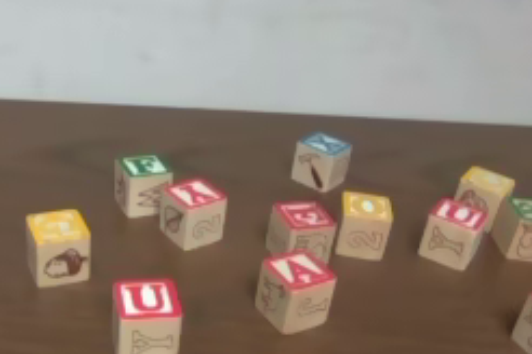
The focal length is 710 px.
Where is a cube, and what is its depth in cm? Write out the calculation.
Location: (297, 292)
Edges: (284, 333), (303, 254)
Apparent size = sqrt((303 - 284)^2 + (333 - 254)^2) = 81 px
True size: about 4.4 cm
Distance = focal length * true size / apparent size = 710 * 4.4 / 81 = 38.6 cm
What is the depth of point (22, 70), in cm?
60.8
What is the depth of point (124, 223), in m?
0.451
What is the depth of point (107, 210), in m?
0.465
